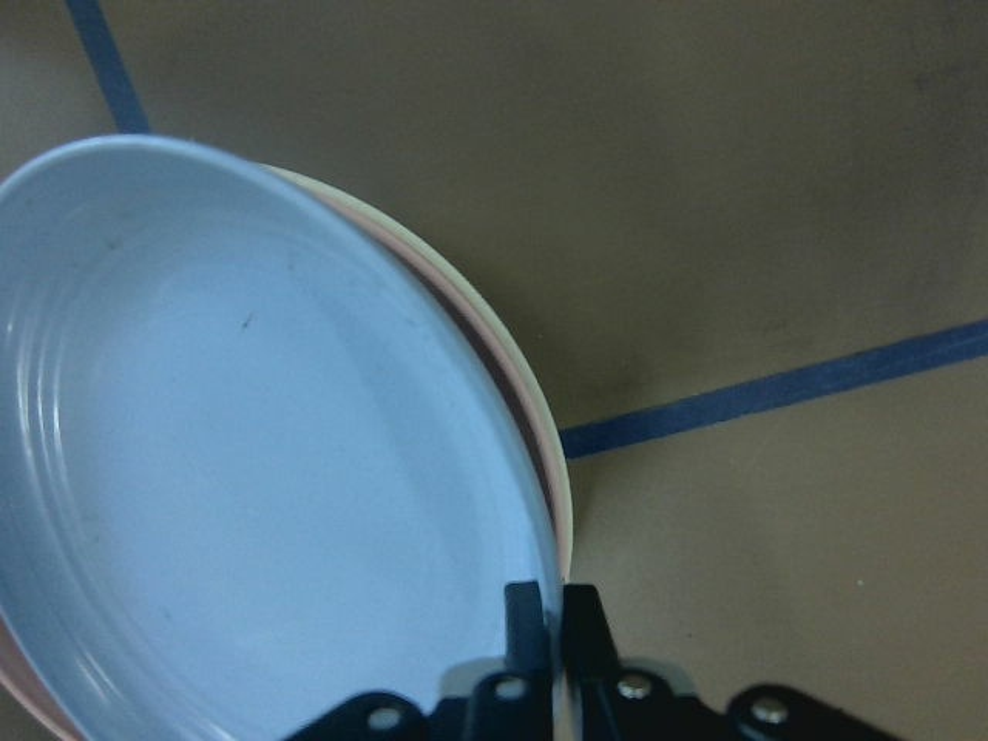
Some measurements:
The TCP, moving up or down in the tool frame to center on the light blue plate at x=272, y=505, needs to go 1.8 centimeters up.
Measured along the approach axis, the fingertips are short of the light blue plate by 3.4 centimeters.
The horizontal offset in the image from the tool tip to the light blue plate is 7.2 centimeters to the left.
